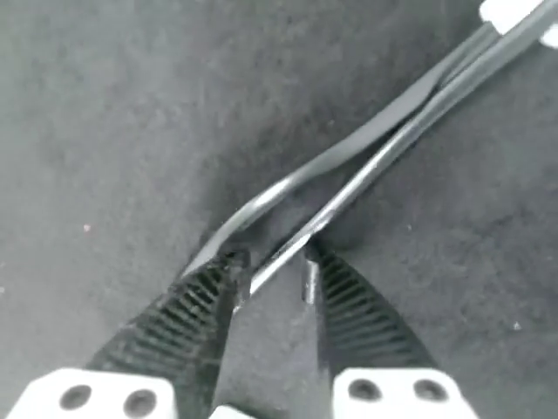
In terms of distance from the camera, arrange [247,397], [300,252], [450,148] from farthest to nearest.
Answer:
[247,397] → [300,252] → [450,148]

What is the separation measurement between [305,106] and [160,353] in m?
0.071

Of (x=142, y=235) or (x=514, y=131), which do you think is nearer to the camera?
(x=514, y=131)

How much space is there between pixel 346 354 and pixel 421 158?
5.8cm

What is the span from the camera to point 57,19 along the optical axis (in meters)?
0.108

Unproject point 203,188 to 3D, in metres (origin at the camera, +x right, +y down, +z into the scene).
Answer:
(-0.022, -0.005, 0.124)

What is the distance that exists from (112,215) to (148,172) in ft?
0.072

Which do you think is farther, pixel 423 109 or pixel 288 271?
pixel 288 271

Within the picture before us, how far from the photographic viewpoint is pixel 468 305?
0.130 meters

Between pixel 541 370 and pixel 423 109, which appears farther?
pixel 541 370

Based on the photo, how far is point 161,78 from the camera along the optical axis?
0.365 ft

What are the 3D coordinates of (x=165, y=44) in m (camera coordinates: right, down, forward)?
(-0.029, -0.043, 0.107)

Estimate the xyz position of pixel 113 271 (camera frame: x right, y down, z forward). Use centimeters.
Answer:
(-5.8, 2.5, 14.4)

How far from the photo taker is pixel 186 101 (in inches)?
4.45

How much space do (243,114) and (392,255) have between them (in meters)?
0.064

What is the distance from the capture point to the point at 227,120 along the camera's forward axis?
0.373 feet

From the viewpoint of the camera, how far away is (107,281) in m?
0.147

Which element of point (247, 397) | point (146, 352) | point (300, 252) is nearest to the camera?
point (146, 352)

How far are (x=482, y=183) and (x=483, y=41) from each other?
0.125ft

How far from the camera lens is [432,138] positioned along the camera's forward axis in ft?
0.356

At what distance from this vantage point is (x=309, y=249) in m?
0.126

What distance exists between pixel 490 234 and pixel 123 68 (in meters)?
0.117

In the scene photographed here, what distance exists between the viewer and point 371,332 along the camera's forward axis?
9.2cm
